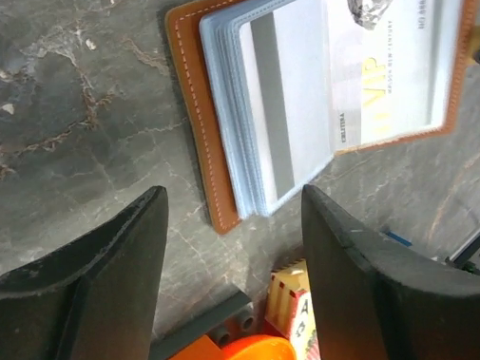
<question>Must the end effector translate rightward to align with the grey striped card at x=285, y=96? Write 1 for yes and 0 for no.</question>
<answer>1</answer>
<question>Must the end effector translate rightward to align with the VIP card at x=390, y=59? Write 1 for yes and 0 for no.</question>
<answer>1</answer>
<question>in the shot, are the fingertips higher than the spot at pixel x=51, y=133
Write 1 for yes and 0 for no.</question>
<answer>0</answer>
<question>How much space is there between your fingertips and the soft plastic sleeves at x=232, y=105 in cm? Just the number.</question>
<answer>3.6</answer>
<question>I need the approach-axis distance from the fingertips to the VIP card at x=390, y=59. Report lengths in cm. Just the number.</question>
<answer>7.7</answer>
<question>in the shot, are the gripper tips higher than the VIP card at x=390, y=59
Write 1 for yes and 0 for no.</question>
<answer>0</answer>
